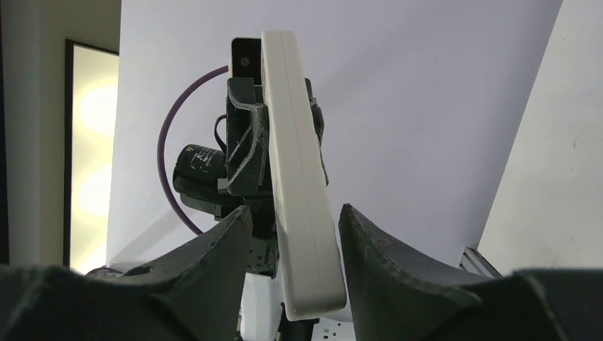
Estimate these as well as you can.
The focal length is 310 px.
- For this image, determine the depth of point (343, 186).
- 73.6 cm
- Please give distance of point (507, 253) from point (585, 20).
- 41.3 cm
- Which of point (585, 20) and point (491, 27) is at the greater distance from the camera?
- Point (491, 27)
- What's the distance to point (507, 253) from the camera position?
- 56.6 cm
